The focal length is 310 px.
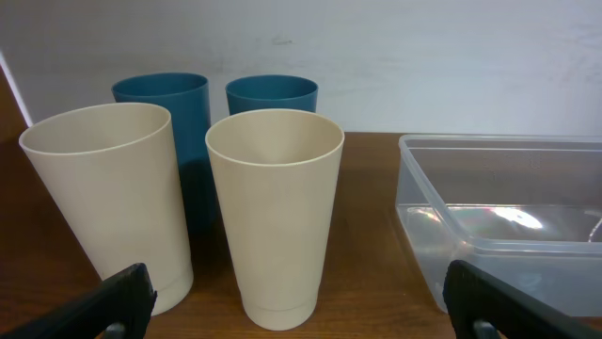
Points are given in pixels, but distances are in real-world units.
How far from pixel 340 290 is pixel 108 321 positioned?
0.250 metres

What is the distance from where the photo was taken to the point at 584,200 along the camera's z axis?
411 millimetres

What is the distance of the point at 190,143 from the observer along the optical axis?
0.305 meters

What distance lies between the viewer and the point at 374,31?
0.542m

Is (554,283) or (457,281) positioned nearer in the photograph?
(457,281)

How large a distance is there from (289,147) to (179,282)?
6.20 inches

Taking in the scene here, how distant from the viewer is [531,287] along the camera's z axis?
0.250 m

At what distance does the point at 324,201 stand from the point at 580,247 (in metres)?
0.194

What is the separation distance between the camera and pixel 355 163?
1.705 ft

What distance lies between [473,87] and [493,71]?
42 millimetres

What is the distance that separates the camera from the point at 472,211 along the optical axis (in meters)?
0.407

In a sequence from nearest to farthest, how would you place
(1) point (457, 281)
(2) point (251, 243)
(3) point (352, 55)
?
(1) point (457, 281) → (2) point (251, 243) → (3) point (352, 55)

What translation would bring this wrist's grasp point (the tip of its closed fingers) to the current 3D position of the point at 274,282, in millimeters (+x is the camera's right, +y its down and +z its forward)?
(-19, 48, 127)

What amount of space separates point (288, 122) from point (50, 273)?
0.293 meters

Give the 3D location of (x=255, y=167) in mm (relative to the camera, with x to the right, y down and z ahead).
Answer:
(-25, -2, 166)

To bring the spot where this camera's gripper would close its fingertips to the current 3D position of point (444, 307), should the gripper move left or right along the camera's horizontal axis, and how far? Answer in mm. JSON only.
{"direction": "right", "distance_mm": 130}

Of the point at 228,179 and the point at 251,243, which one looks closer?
the point at 228,179

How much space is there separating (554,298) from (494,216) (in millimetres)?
149

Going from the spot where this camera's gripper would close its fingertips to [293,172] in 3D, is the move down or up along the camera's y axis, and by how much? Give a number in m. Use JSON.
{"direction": "up", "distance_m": 0.032}

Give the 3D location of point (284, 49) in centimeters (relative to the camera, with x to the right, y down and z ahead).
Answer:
(-3.2, -22.1, 55.8)

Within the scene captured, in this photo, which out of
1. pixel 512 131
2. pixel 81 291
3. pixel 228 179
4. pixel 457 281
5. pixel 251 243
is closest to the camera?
pixel 457 281

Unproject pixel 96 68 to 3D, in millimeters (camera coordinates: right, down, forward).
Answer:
(-391, -194, 575)

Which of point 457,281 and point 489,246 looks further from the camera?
point 489,246

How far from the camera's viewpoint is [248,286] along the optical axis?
0.236 meters

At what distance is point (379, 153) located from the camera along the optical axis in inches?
21.61

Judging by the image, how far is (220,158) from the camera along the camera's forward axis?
17.4cm

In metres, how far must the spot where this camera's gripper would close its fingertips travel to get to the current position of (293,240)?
0.105
